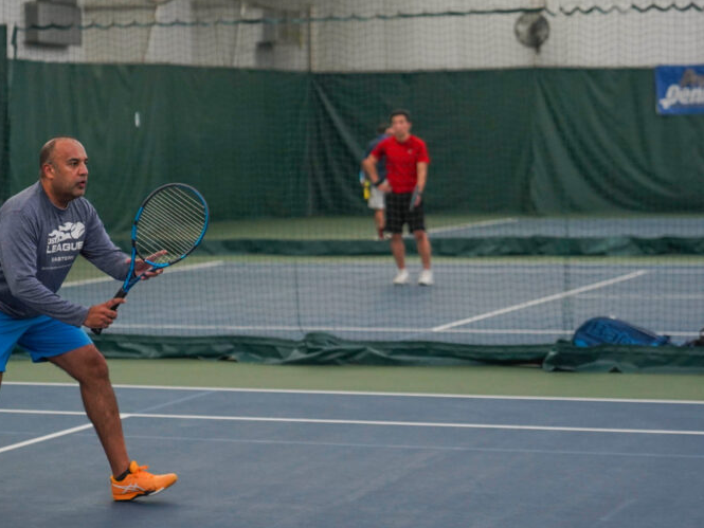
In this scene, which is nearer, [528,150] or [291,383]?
[291,383]

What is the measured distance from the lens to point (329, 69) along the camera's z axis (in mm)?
30190

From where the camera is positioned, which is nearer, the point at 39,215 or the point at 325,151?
the point at 39,215

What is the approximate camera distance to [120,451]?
19.8 feet

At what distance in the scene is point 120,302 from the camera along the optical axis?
5.40 meters

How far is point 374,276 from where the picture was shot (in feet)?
54.9

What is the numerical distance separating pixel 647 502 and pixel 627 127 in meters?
22.0

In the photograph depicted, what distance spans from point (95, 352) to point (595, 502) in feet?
6.83

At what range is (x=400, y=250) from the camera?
1512 centimetres

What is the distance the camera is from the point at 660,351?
378 inches

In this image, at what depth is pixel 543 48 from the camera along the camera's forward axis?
95.1ft

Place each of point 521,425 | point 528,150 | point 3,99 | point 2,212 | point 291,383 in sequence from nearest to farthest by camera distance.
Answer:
point 2,212
point 521,425
point 291,383
point 3,99
point 528,150

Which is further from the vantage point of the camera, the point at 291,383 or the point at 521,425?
the point at 291,383

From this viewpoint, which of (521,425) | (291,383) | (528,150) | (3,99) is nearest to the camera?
(521,425)

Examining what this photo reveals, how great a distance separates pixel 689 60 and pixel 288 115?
24.3 ft

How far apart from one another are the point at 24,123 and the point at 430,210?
9.64 metres

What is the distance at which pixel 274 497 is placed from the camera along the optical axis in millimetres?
6145

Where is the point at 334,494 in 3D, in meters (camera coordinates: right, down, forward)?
(-0.07, 0.95, 6.22)

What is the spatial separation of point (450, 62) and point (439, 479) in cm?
2344

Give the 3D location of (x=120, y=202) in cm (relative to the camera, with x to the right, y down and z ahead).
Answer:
(-347, -92, 2256)

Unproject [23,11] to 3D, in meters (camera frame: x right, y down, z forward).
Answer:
(-5.04, -3.89, 23.11)

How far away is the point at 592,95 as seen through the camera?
2737 cm

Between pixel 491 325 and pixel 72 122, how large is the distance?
10885mm
